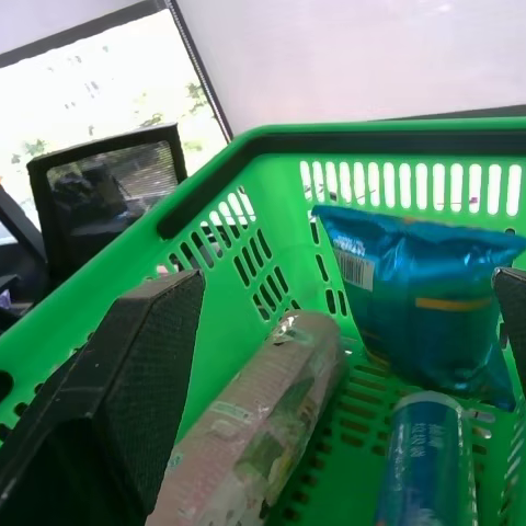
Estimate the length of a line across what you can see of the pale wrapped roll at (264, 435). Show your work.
Physical size ≈ 7.1 cm
Endpoints: (209, 405), (300, 456)
Size in pixels = √((300 - 209)² + (456 - 405)²) = 104 px
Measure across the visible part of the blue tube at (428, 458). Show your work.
Physical size ≈ 4.9 cm
Endpoints: (387, 458), (471, 458)
Size in pixels = 471 - 387 = 84 px
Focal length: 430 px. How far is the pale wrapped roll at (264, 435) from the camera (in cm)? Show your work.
Depth = focal length × physical size / size in pixels = 430 × 7.1 / 104 = 29.4 cm
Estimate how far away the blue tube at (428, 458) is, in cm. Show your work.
Depth = focal length × physical size / size in pixels = 430 × 4.9 / 84 = 25.1 cm
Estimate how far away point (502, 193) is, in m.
0.287
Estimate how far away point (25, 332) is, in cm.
23.7
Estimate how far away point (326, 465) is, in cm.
31.3
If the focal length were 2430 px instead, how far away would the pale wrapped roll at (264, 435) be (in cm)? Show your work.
Depth = focal length × physical size / size in pixels = 2430 × 7.1 / 104 = 165.9 cm
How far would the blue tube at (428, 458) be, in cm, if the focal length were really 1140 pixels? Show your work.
Depth = focal length × physical size / size in pixels = 1140 × 4.9 / 84 = 66.5 cm
